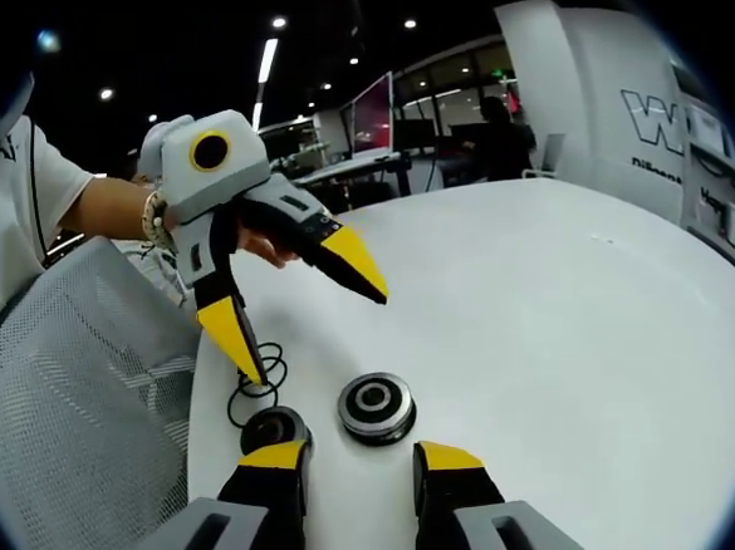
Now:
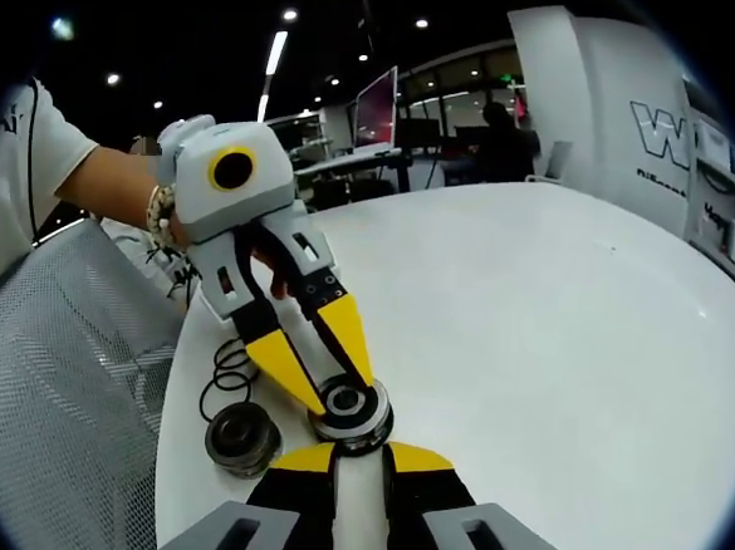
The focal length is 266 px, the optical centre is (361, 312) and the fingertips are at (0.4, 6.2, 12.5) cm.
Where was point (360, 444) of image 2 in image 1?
[390, 437]
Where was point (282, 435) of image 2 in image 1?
[312, 434]
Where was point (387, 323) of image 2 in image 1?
[404, 325]
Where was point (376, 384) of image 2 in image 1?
[399, 382]
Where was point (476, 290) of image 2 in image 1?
[484, 290]
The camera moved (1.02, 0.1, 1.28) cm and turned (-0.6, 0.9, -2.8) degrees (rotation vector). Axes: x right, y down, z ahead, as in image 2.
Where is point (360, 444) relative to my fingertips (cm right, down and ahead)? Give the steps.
Same point in image 1: (390, 437)
Lens distortion: small
Without the rotation = (390, 437) rotated by (0.6, -0.9, 2.8) degrees = (380, 435)
Shift in x = 380 - 360 = 20 px
Pixels from centre = 380 - 361 = 19 px
Depth = (focal length * move right - pixels from centre * move ahead) / shift = (266 * 1.02 - 19 * 1.28) / 20 = (271.32 - 24.32) / 20 = 247 / 20 = 12.3 cm
Right of the camera ~ 0.0 cm
Down from the camera ~ 6.7 cm
From the fingertips = (right, down, depth) - fingertips = (0.0, 6.7, 12.3) - (0.4, 6.2, 12.5) = (-0.4, 0.5, -0.2) cm
Would closing now pinch that exact spot? yes
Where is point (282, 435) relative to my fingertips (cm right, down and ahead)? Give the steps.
Same point in image 1: (312, 434)
Lens distortion: too large to triangulate
Depth ~ 13.7 cm
Right of the camera ~ -4.6 cm
Down from the camera ~ 7.0 cm
From the fingertips = (right, down, depth) - fingertips = (-4.6, 7.0, 13.7) - (0.4, 6.2, 12.5) = (-5.0, 0.8, 1.2) cm
Would closing now pinch that exact spot? maybe
